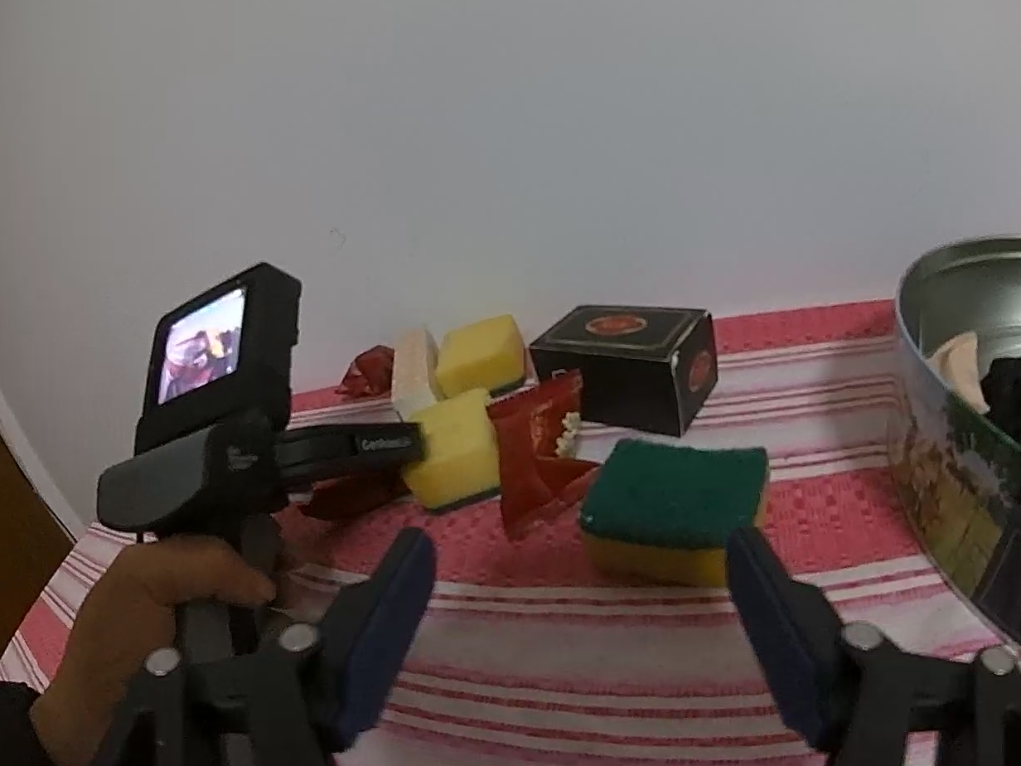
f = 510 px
[request] Estimate the green-topped sponge @ (663, 509)'s real width, not how big it looks in the image. Answer in millimeters.
[reply] 68 mm
[request] Please compute the straight-line distance between the green-topped sponge @ (663, 509) and the yellow sponge @ (460, 467). Answer in millimeters.
[reply] 109 mm
